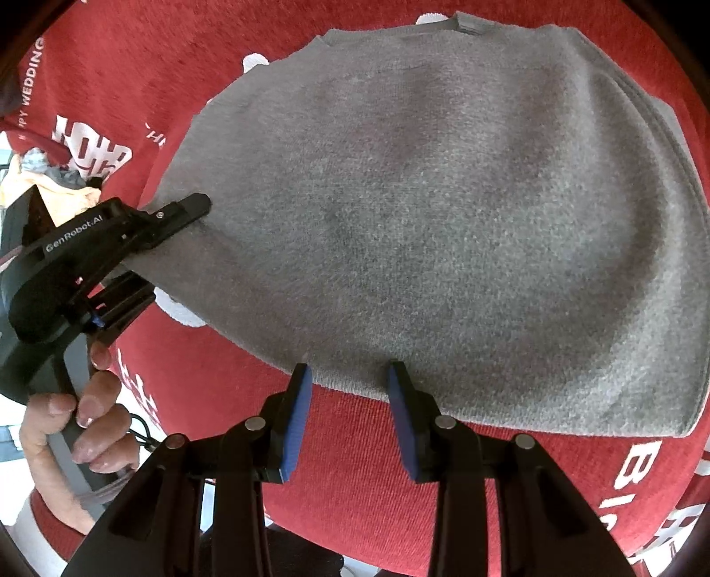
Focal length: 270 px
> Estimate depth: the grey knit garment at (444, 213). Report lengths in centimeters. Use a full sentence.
The grey knit garment at (444, 213) has a depth from the camera of 12.1 centimeters.
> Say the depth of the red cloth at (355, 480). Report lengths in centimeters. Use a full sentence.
In this image, the depth of the red cloth at (355, 480) is roughly 14.3 centimeters.
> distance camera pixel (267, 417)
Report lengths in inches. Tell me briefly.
Pixel (267, 417) lies at roughly 3.5 inches from the camera.
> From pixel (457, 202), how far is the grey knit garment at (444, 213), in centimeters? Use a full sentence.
The actual distance between pixel (457, 202) and the grey knit garment at (444, 213) is close to 0.9 centimeters.
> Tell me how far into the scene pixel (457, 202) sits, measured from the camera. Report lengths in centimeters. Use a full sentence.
The estimated depth of pixel (457, 202) from the camera is 11.9 centimeters.
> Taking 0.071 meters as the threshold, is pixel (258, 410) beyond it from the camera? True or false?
true
